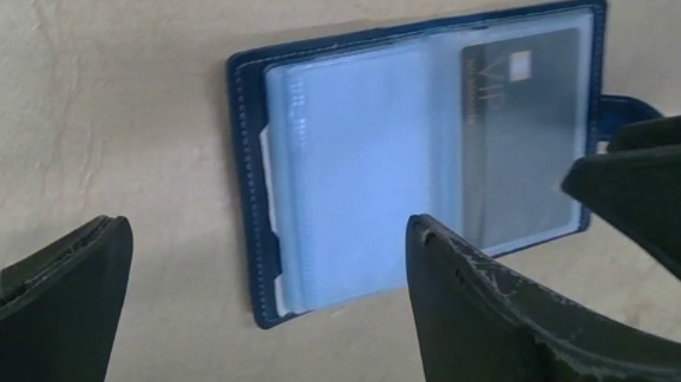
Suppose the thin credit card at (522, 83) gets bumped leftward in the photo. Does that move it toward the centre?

yes

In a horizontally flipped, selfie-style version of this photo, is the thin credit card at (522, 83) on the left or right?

left

